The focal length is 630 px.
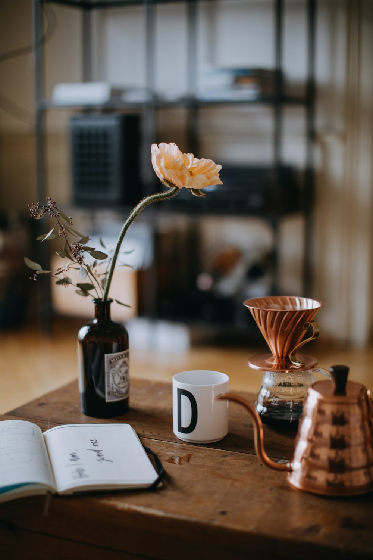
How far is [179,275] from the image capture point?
355 centimetres

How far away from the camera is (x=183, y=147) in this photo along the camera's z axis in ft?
11.4

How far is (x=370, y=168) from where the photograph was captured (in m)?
3.04

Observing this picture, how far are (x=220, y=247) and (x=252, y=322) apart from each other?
61 centimetres

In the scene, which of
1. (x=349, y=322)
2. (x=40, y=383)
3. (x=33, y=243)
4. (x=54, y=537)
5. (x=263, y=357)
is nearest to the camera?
(x=54, y=537)

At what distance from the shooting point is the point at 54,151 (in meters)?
3.80

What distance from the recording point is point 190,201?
3057mm

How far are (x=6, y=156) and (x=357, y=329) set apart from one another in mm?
2387

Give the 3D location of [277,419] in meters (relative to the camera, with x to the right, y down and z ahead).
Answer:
(0.16, 0.25, 1.13)

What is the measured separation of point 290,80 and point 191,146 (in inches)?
25.4

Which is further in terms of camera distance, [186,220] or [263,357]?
[186,220]

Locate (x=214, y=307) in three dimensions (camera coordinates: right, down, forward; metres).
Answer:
(0.14, 0.14, 3.15)

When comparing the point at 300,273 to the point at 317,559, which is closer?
the point at 317,559

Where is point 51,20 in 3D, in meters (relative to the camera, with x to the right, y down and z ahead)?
(-0.74, -1.42, 3.43)

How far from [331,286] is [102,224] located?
1.40m

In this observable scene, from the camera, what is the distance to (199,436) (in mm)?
1076

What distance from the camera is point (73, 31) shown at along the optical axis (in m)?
3.60

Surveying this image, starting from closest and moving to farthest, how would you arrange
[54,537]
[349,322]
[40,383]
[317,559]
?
[317,559] < [54,537] < [40,383] < [349,322]

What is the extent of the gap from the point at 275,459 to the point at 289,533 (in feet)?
0.73

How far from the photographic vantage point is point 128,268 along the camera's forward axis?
3.15 metres

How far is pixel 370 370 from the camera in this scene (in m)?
2.77

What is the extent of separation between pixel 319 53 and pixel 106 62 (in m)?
1.25
